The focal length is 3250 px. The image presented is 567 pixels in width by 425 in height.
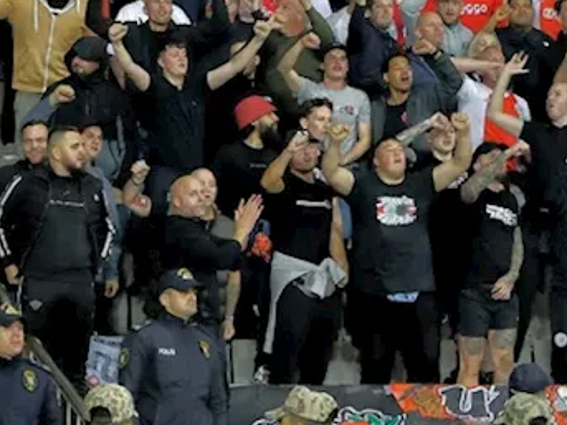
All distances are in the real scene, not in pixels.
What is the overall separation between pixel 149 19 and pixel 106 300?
202cm

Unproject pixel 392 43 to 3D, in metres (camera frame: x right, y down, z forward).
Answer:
(0.66, -1.02, 19.62)

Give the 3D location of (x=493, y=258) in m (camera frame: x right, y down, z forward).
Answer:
(1.18, 0.26, 18.31)

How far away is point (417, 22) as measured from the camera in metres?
20.0

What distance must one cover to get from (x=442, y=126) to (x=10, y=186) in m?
2.73

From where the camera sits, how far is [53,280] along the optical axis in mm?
17152

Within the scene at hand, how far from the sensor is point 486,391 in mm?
17926

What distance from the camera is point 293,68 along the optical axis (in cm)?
1913

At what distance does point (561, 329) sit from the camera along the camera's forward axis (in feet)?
61.1

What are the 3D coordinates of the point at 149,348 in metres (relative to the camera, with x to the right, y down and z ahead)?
(-0.64, 0.64, 15.44)

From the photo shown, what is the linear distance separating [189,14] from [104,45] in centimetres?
118

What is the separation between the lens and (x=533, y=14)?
66.6ft

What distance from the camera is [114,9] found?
20.4 metres

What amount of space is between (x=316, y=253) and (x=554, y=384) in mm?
1592

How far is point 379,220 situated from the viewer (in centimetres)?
1817

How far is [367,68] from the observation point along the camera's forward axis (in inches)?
767
